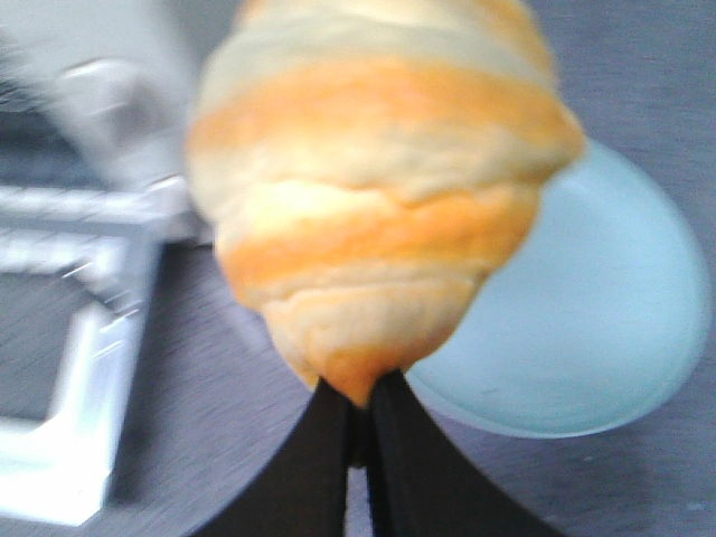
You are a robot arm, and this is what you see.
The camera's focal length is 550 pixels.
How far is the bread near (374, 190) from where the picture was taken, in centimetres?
9.8
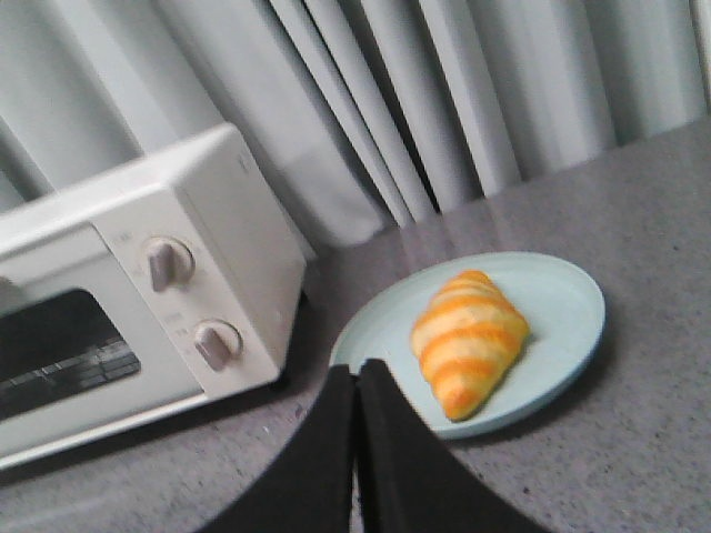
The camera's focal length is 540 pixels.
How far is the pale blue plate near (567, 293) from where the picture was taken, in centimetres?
40.9
